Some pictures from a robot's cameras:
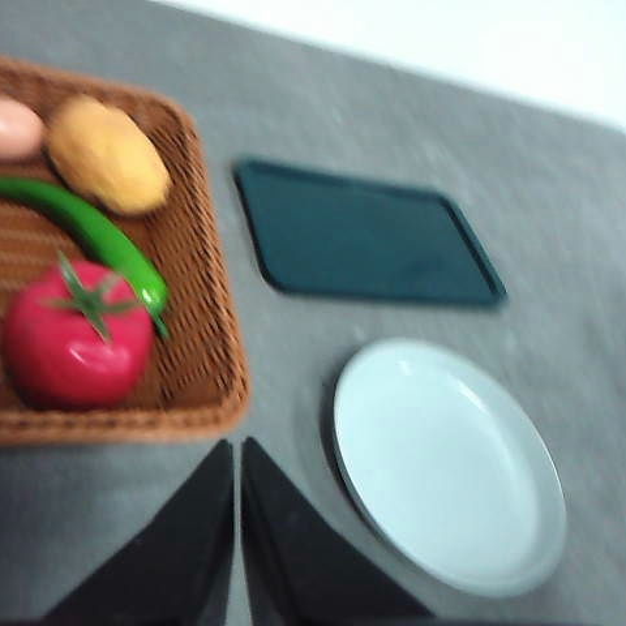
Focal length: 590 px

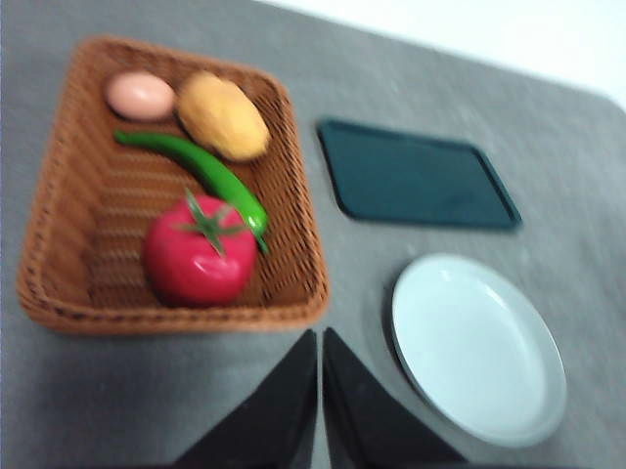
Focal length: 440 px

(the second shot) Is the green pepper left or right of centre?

left

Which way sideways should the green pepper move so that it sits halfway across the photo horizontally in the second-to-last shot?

right

